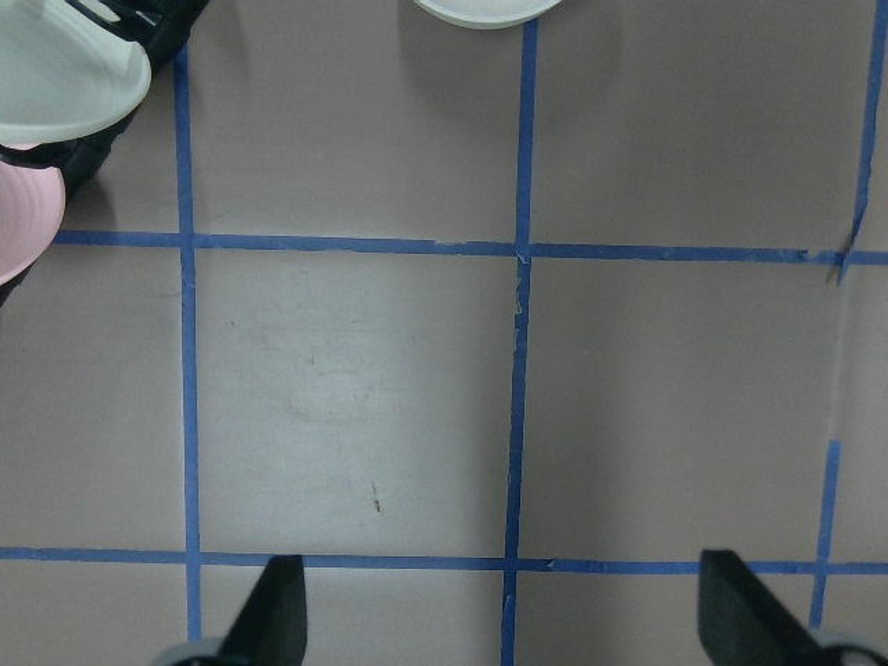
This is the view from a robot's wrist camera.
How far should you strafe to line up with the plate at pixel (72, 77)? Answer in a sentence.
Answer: In the left-right direction, the plate at pixel (72, 77) is displaced from the claw by 234mm left.
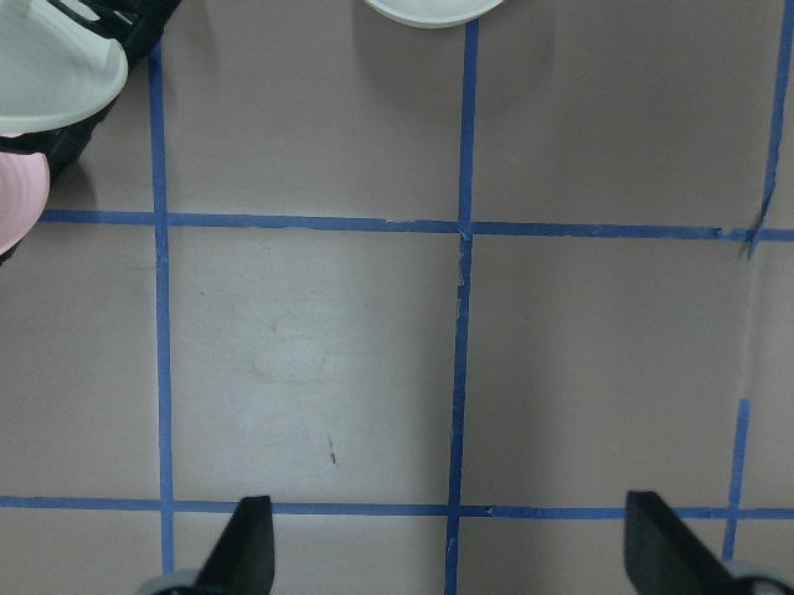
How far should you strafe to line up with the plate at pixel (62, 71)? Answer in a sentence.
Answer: In the left-right direction, the plate at pixel (62, 71) is displaced from the claw by 235mm left.
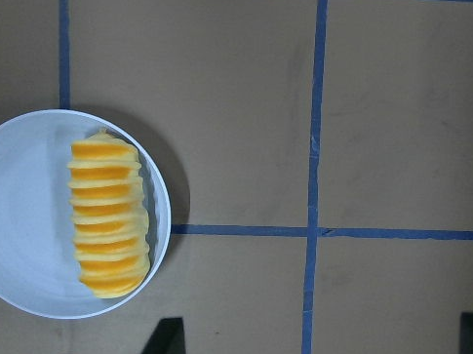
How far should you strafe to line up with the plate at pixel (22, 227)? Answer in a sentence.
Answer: In the left-right direction, the plate at pixel (22, 227) is displaced from the claw by 277mm left.
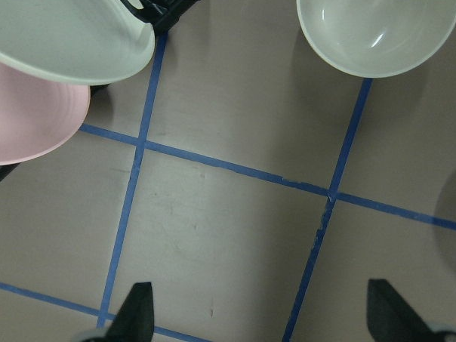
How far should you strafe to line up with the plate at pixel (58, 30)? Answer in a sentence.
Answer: In the left-right direction, the plate at pixel (58, 30) is displaced from the claw by 168mm left.
